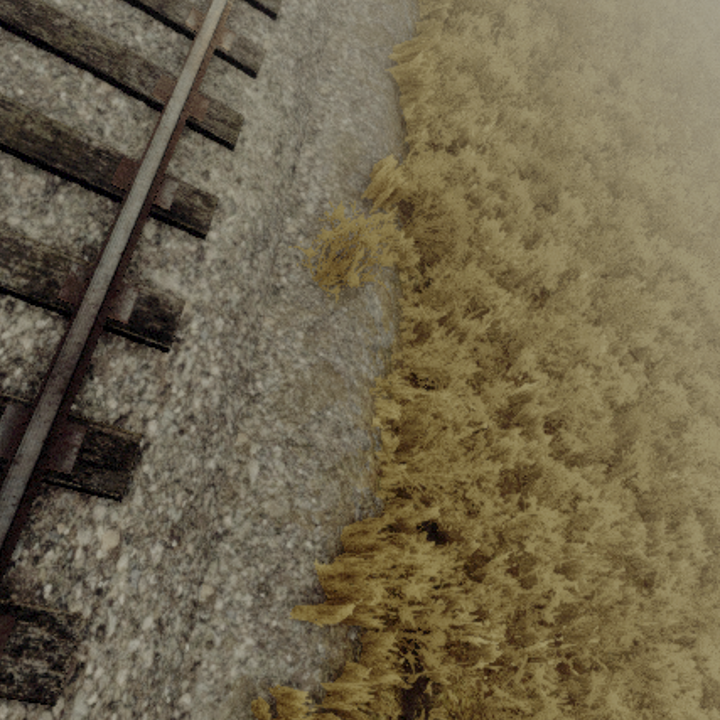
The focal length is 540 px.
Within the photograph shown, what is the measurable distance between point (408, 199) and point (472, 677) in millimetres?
4661

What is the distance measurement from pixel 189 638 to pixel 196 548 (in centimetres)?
49

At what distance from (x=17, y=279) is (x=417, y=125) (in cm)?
514

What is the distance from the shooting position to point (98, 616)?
252 cm

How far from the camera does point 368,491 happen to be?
4.08 meters

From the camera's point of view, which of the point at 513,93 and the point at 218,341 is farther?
the point at 513,93

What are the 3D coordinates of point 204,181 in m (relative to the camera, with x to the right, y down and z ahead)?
(-1.18, -1.31, 4.26)

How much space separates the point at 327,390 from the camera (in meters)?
4.09

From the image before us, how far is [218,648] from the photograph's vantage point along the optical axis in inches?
112

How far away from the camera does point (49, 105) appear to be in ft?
12.7

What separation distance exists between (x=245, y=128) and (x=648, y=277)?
666 centimetres

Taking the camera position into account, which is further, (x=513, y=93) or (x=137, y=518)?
(x=513, y=93)

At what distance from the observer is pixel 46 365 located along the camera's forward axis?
9.84 ft

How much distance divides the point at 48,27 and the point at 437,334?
381 cm

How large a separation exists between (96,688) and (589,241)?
25.1 ft

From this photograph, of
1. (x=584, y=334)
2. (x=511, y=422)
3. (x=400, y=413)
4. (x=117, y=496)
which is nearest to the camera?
(x=117, y=496)

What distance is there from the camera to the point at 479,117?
755 centimetres

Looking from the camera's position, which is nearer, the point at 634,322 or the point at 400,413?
the point at 400,413

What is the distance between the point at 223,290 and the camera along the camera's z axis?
12.7ft

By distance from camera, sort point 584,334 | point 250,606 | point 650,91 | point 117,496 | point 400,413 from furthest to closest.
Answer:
point 650,91 > point 584,334 > point 400,413 > point 250,606 > point 117,496

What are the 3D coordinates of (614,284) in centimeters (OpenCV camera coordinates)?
(343, -96, 754)

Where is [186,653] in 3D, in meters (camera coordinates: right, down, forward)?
(-0.95, 1.61, 2.76)

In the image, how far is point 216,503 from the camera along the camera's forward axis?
3.24m
